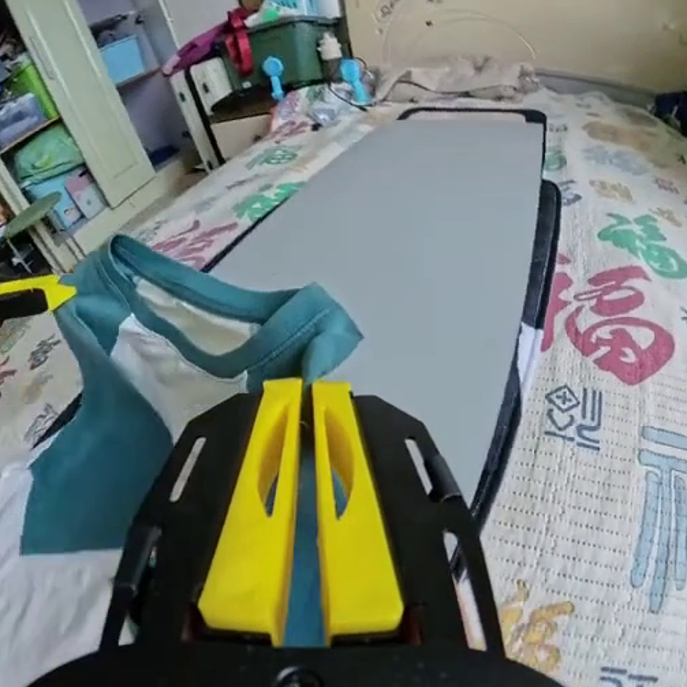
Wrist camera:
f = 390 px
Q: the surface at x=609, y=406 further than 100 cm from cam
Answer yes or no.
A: no
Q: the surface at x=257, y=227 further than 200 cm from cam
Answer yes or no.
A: no
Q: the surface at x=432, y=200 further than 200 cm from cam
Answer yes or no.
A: no
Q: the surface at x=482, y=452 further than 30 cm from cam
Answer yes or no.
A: yes
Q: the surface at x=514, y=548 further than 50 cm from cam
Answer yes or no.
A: no
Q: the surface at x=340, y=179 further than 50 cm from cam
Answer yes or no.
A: yes
